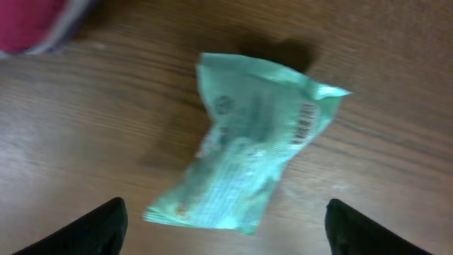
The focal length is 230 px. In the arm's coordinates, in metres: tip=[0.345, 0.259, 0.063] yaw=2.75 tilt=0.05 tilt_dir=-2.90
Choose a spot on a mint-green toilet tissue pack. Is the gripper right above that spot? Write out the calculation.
Mint-green toilet tissue pack: pixel (272, 108)
Spot straight below the gripper: (222, 173)
Gap right in the image ≈ 0.026 m
Gap up in the image ≈ 0.032 m
Image right, in the arm's axes = (cos(yaw), sin(yaw)) = (cos(2.75), sin(2.75)) = (-0.924, 0.382)
Image up, in the arm's axes = (-sin(yaw), cos(yaw)) = (-0.382, -0.924)
Move = gap right × image right + gap up × image up = 0.026 × (-0.924, 0.382) + 0.032 × (-0.382, -0.924) = (-0.036, -0.020) m
New position = tip + move = (0.345, 0.259) + (-0.036, -0.020) = (0.309, 0.239) m
Length of the move = √((-0.036)² + (-0.020)²) = 0.041 m
Lined up (within 0.02 m)? 0.041 ≥ 0.02, so no
